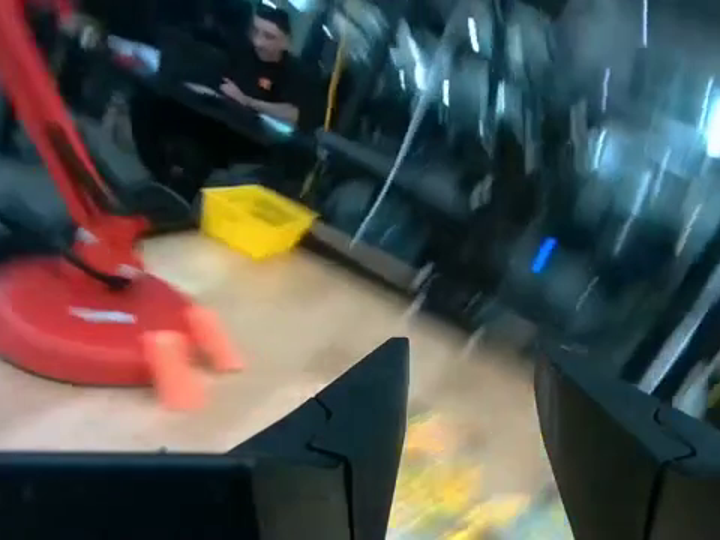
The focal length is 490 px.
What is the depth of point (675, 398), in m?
0.748
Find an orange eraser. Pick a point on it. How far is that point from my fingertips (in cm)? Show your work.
Where the fingertips would meet: at (469, 360), depth ~ 11.0 cm
Orange eraser: at (177, 384), depth ~ 35.4 cm
Ahead = object depth - fingertip depth = 35.4 - 11.0 = 24.4 cm
Right of the fingertips ~ -19.1 cm
Down from the fingertips ~ 6.1 cm
Total distance = sqrt(ahead**2 + right**2 + down**2) = sqrt(24.4**2 + (-19.1)**2 + 6.1**2) = 31.6 cm
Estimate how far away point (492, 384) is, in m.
0.674
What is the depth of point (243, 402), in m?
0.394
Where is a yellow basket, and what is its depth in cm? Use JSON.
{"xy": [264, 230], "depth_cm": 64.1}
